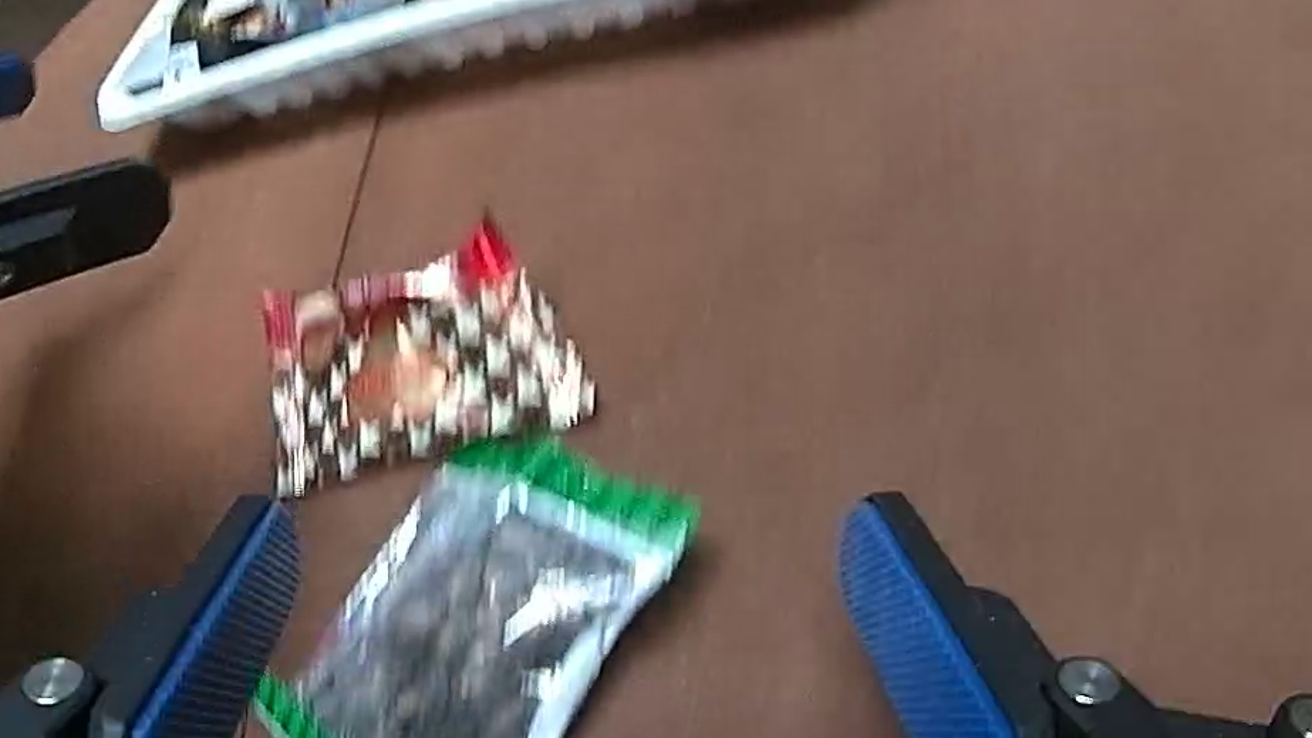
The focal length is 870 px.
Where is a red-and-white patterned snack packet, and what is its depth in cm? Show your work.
Pixel: (424, 377)
Edges: (396, 272), (443, 455)
Apparent span = sqrt((443 - 396)^2 + (455 - 272)^2) = 189 px
Real span ≈ 3.9 cm
Depth = focal length * real span / apparent span = 870 * 3.9 / 189 = 18.0 cm
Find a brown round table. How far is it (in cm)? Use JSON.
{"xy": [1206, 214], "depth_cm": 13.9}
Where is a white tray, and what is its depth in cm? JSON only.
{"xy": [508, 14], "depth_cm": 22.6}
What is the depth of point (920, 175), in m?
0.17
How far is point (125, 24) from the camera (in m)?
0.40
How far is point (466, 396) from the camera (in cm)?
16.8
